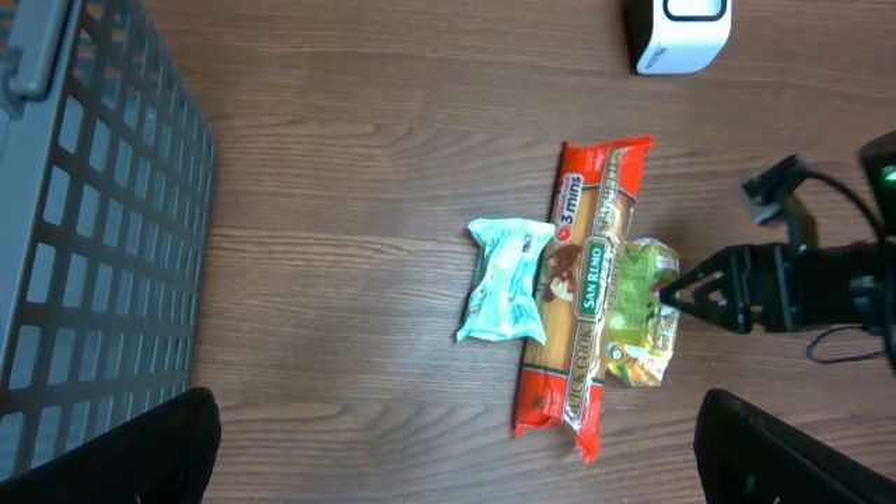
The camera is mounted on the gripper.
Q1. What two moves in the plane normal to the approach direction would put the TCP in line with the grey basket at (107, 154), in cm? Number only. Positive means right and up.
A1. (-19.4, 1.0)

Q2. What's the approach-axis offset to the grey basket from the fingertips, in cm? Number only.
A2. 18.1

